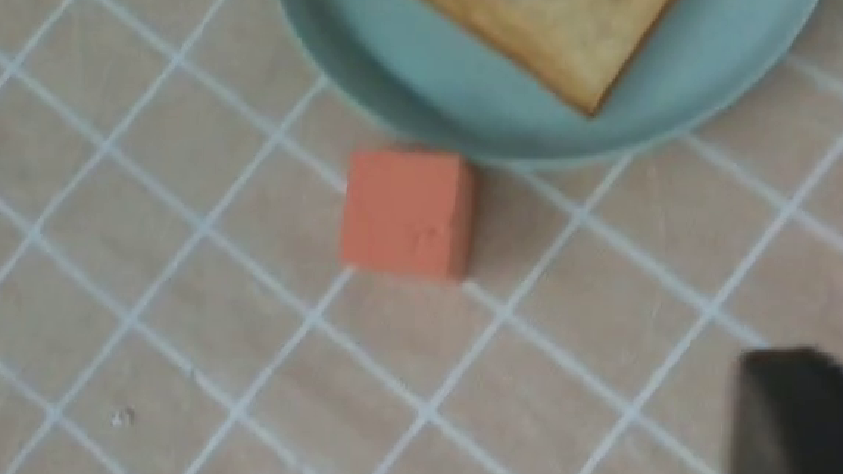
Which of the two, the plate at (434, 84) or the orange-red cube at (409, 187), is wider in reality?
plate
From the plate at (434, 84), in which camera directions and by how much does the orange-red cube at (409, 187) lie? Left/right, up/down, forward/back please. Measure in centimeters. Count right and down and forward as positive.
(-1.0, +3.2, -3.9)
